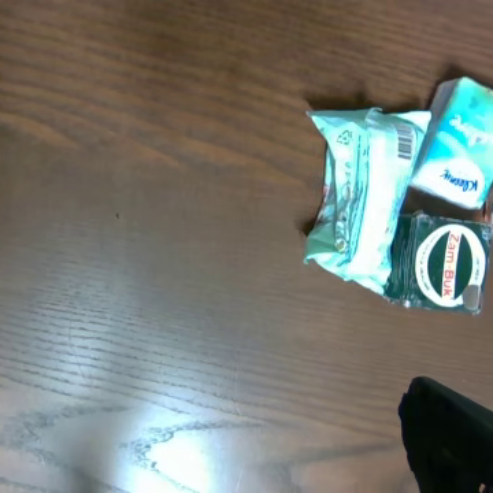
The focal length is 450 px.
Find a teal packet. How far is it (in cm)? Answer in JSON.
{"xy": [374, 138], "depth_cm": 27.7}
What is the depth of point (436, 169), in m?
0.29
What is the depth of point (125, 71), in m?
0.30
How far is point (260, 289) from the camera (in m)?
0.33
